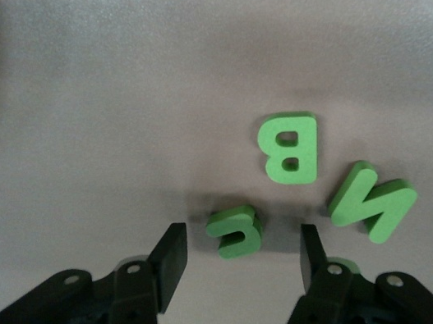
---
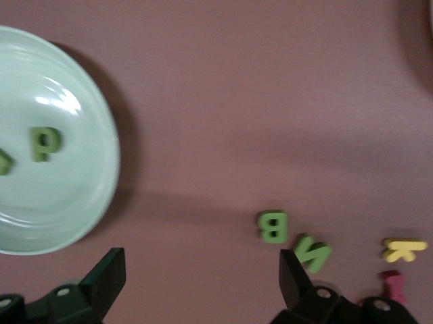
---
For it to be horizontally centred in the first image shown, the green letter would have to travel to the left.
